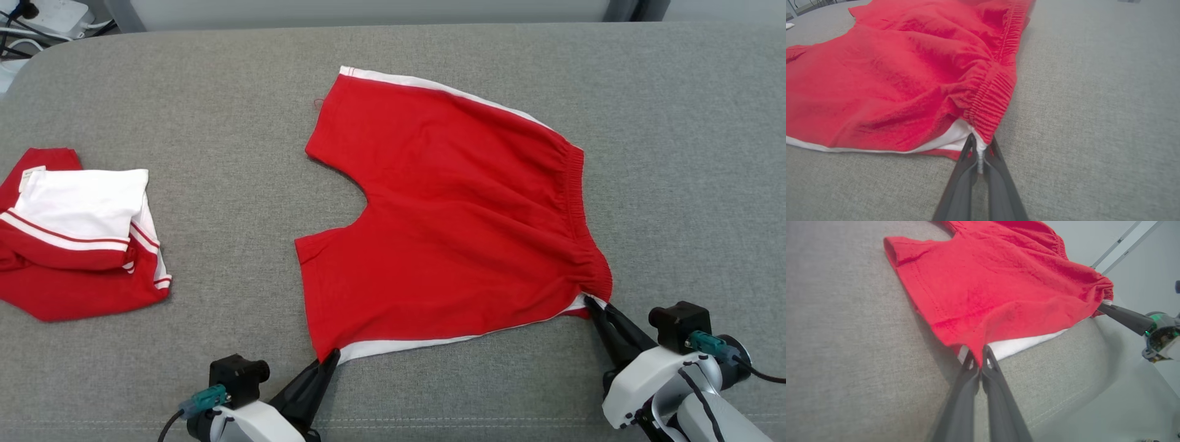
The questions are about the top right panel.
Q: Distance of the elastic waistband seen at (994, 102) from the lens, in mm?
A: 95 millimetres
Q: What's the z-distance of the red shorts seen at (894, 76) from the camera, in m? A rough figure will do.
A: 0.14 metres
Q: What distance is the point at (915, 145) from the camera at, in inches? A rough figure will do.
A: 4 inches
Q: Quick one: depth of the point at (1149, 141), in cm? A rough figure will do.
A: 11 centimetres
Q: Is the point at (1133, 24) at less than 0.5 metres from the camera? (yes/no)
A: Yes
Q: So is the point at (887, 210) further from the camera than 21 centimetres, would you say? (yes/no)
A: No
